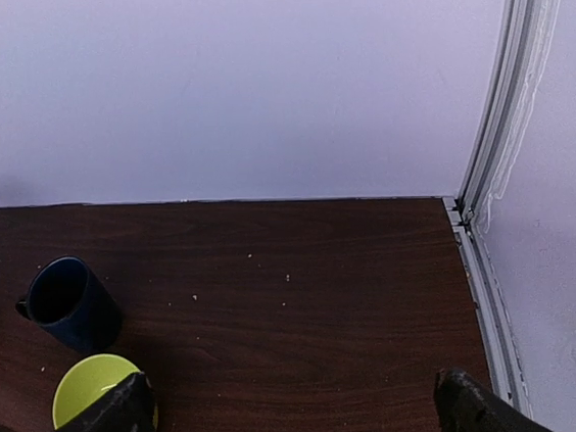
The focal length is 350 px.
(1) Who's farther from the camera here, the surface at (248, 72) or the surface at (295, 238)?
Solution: The surface at (295, 238) is the more distant one.
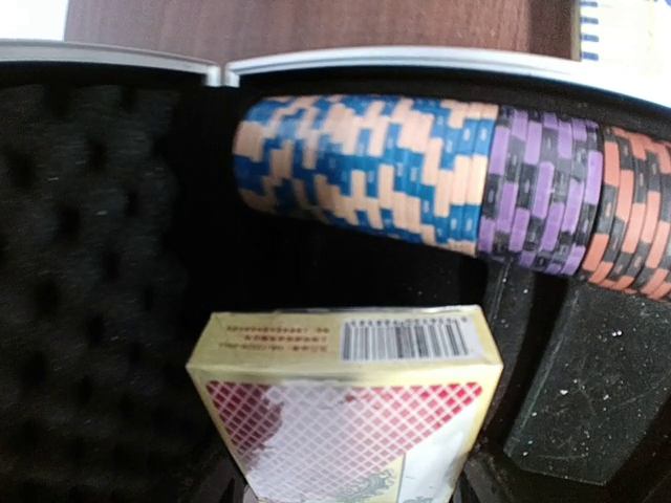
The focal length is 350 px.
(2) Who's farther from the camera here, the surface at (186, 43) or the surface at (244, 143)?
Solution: The surface at (186, 43) is the more distant one.
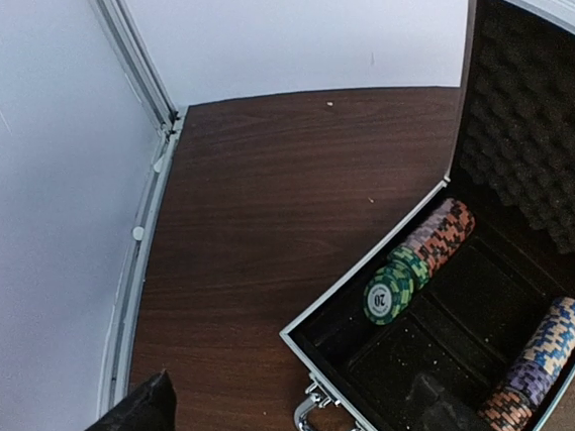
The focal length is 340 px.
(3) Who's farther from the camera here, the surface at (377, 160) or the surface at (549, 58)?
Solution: The surface at (377, 160) is the more distant one.
